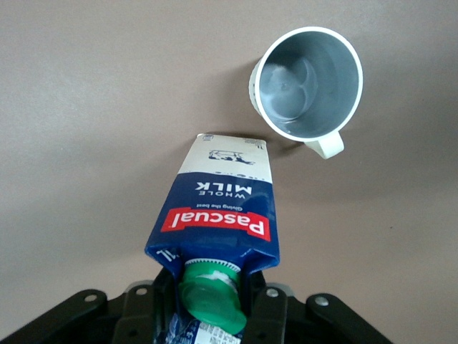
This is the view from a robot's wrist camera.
Width-wise, the green cap at x=209, y=286 comes in at 0.026m.
